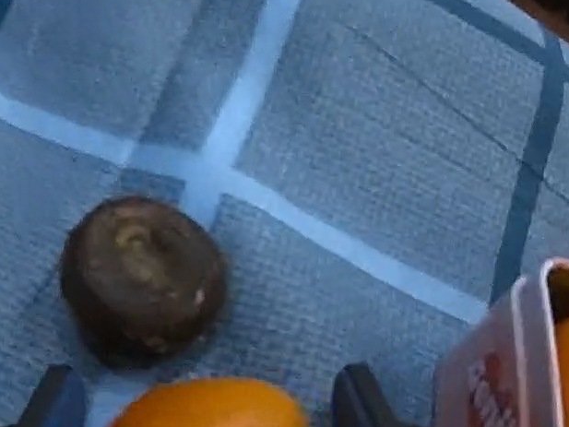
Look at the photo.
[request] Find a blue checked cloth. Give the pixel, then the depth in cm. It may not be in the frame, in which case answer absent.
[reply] x=314, y=123, 18.0 centimeters
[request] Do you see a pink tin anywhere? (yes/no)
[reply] yes
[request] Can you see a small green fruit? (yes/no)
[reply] no
